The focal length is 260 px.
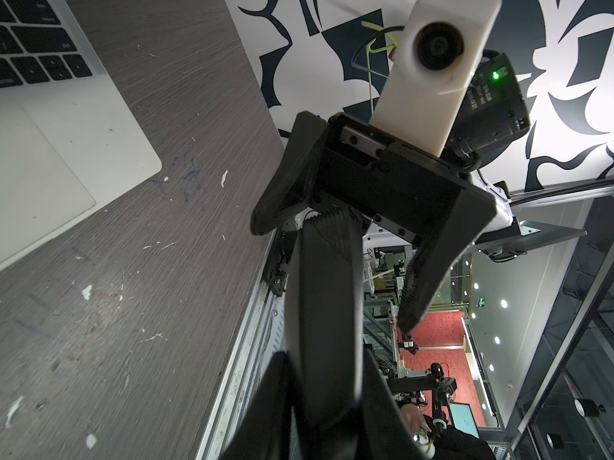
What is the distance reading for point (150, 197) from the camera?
28.7cm

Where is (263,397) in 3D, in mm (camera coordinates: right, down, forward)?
(-12, 42, 72)

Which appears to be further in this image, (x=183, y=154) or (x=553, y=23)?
(x=553, y=23)

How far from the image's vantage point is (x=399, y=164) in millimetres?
149

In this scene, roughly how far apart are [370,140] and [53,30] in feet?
0.899

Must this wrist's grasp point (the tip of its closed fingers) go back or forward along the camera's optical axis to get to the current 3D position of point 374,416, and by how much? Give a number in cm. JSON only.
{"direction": "back", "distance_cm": 3.2}

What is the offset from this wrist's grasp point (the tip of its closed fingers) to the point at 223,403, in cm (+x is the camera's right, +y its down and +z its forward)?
(-11.2, 16.4, 25.1)

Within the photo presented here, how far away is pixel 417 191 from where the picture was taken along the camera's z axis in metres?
0.153

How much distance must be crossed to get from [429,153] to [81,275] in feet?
0.912

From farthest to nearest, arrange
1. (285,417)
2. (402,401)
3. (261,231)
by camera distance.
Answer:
(402,401)
(261,231)
(285,417)

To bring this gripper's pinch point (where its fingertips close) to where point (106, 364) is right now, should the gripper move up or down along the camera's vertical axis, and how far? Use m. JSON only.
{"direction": "down", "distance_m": 0.058}

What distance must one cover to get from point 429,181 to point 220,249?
314 mm

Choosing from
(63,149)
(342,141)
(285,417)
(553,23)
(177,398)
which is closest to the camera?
(285,417)

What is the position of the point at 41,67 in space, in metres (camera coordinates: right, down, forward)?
(-0.206, -0.119, 0.204)

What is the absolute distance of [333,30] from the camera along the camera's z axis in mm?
560

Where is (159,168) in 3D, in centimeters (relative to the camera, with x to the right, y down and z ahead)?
(-16.4, -6.4, 29.0)

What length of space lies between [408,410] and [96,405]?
99.8 centimetres

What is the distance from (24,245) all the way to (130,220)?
84 millimetres

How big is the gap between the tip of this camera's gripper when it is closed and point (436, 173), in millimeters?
112

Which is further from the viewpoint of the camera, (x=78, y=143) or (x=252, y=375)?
(x=252, y=375)

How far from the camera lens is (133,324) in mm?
252

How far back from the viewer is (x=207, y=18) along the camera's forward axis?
43.2 cm

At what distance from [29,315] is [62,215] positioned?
68 mm

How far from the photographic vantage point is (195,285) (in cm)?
33.0

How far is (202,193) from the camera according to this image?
365mm

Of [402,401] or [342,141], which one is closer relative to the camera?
[342,141]

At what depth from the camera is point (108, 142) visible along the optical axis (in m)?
0.243
